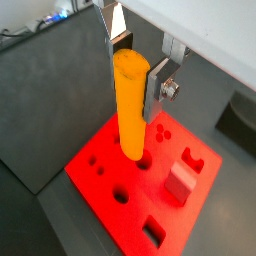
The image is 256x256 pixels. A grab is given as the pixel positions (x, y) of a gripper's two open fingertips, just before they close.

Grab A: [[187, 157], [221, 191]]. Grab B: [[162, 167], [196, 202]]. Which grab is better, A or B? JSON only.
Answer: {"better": "B", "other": "misses"}

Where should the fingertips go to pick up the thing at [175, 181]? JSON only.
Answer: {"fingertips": [[168, 204], [187, 168]]}

